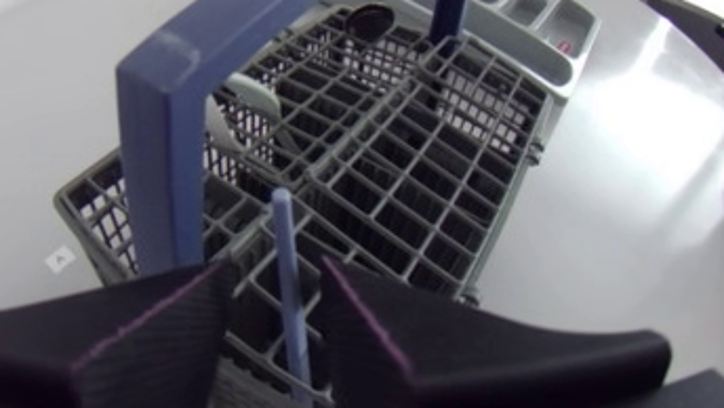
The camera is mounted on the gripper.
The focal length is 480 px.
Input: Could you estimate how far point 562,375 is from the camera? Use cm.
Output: 4 cm
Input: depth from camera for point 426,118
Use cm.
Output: 22 cm
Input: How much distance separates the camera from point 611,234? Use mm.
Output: 362 mm
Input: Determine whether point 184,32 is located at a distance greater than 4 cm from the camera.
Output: yep
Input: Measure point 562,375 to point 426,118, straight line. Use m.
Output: 0.18 m
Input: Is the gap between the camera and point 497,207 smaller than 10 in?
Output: yep
